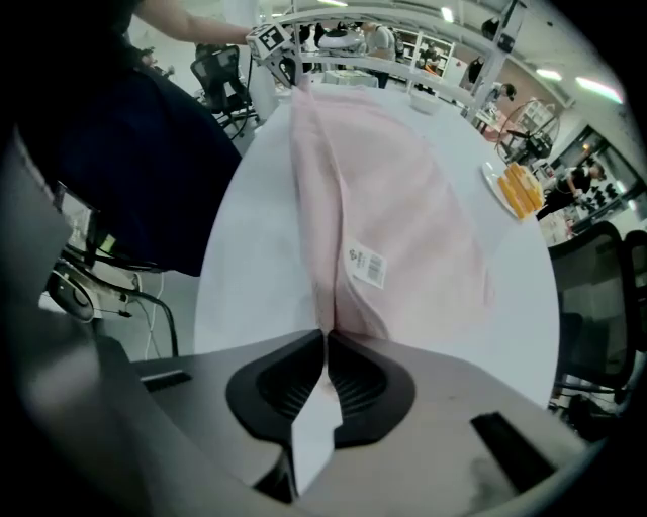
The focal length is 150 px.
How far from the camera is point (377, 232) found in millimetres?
158

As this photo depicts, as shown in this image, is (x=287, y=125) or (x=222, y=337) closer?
(x=222, y=337)

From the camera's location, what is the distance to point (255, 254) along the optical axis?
0.553ft

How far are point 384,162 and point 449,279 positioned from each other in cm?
17.7

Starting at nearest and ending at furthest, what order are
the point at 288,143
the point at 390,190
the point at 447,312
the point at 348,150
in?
the point at 447,312 < the point at 390,190 < the point at 348,150 < the point at 288,143

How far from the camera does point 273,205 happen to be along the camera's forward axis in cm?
19.1

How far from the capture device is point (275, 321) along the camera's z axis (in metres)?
0.143

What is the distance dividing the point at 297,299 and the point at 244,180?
202 mm

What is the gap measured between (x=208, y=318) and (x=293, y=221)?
0.514ft

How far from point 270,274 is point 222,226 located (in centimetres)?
10.4

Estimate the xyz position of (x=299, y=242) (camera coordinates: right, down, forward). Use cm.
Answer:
(-2.8, -1.1, 17.0)

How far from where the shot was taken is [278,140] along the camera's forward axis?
0.244 meters

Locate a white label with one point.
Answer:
[365,266]

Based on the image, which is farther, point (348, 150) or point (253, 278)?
point (348, 150)

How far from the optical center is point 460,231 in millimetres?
159

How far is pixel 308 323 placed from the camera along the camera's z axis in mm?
141

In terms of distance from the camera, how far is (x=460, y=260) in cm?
15.1

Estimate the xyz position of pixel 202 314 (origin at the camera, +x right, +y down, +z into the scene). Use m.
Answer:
(-0.147, 0.075, 0.148)
